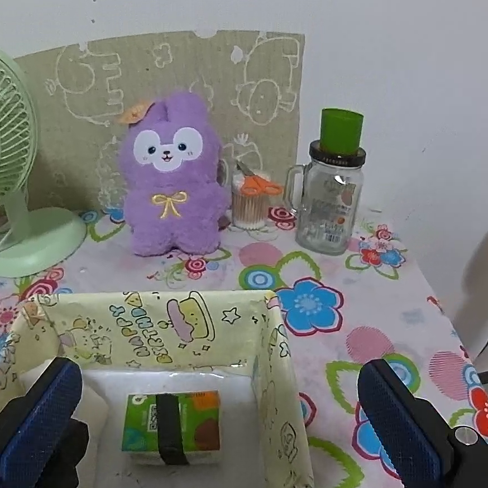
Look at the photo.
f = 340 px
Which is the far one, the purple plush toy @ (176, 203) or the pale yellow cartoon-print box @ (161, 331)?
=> I think the purple plush toy.
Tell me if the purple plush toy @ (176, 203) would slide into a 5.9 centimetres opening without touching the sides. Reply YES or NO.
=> NO
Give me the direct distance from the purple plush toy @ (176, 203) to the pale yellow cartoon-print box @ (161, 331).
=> They're about 20.2 centimetres apart.
